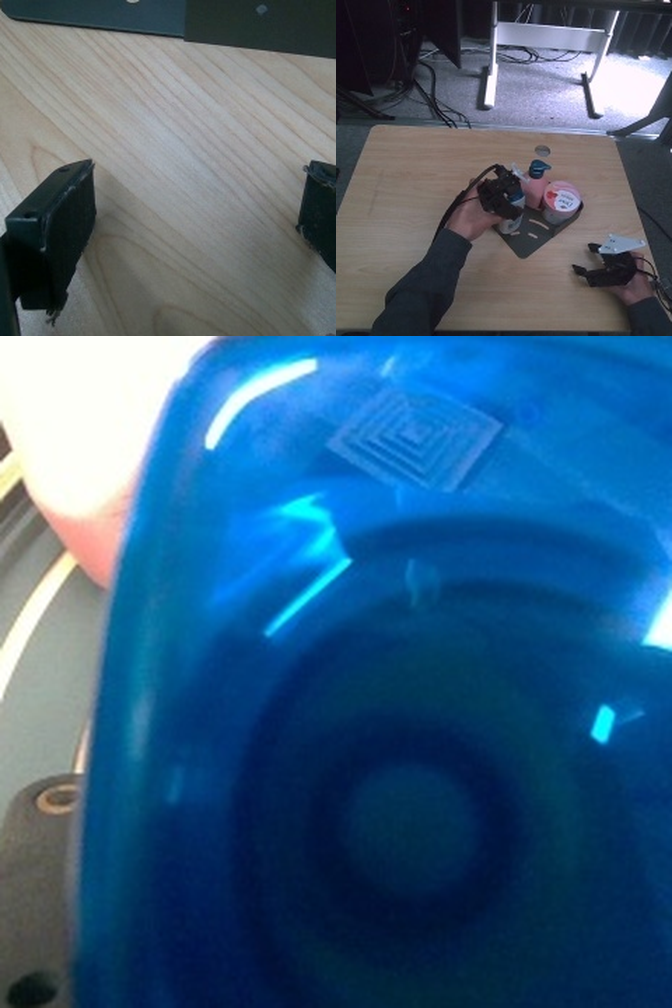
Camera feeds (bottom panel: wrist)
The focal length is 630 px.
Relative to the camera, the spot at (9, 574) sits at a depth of 22.4 centimetres.
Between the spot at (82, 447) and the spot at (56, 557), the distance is 8.3 centimetres.
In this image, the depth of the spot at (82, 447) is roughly 15.6 centimetres.
